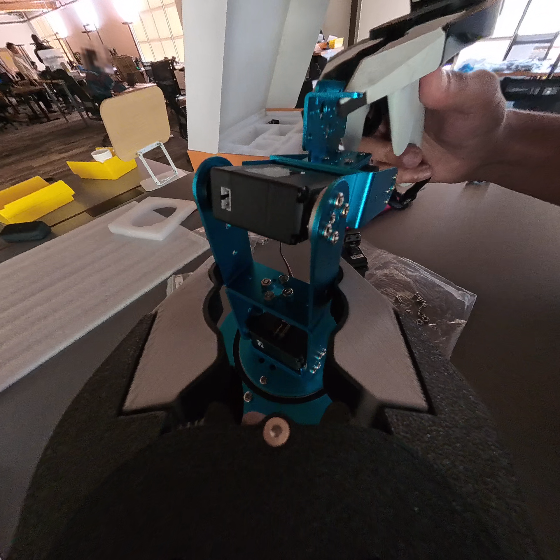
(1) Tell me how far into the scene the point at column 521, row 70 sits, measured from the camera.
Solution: 98.6 in or so.
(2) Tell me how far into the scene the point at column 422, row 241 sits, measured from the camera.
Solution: 14.0 in or so.
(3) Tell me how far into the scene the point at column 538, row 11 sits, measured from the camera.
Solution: 139.8 in or so.
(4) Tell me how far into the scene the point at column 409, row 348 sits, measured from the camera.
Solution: 3.0 in or so.
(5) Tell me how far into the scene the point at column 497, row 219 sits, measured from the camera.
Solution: 14.8 in or so.
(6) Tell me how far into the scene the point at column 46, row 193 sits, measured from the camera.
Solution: 42.6 in or so.
